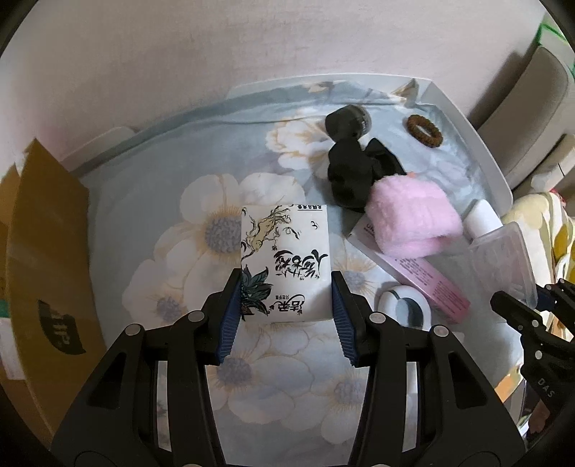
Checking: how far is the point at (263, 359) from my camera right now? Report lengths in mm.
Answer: 134mm.
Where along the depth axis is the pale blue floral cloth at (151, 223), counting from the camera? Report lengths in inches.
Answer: 6.7in.
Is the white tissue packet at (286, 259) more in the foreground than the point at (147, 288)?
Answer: Yep.
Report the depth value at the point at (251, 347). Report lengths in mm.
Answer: 137mm.
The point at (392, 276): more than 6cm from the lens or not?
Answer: Yep.
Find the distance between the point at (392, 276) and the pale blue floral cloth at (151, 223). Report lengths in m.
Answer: 0.206m.
